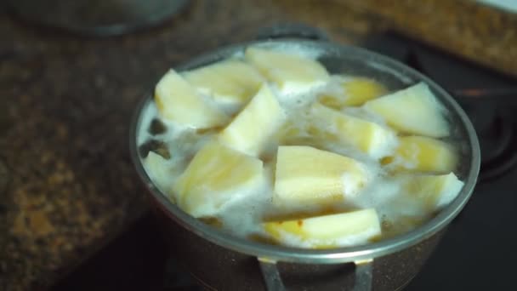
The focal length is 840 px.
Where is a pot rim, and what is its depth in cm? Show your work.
Location: (318, 253)
Edges: (147, 185), (476, 179)
Size in pixels = √((476 − 147)² + (185 − 179)²) = 329 px
True size ≈ 19.8 cm
Distance = focal length × true size ÷ size in pixels = 840 × 19.8 ÷ 329 = 50.6 cm
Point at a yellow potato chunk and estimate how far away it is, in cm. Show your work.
Location: (326, 230)
Edges: (265, 231), (379, 225)
Size in pixels = √((379 − 265)² + (231 − 225)²) = 114 px
True size ≈ 7.0 cm
Distance = focal length × true size ÷ size in pixels = 840 × 7.0 ÷ 114 = 51.6 cm
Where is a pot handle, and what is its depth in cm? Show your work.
Location: (292, 32)
Edges: (258, 31), (326, 32)
Size in pixels = √((326 − 258)² + (32 − 31)²) = 68 px
True size ≈ 5.9 cm
Distance = focal length × true size ÷ size in pixels = 840 × 5.9 ÷ 68 = 72.9 cm
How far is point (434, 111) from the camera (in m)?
0.63
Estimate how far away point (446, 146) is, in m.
0.60
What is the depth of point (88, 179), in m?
0.77
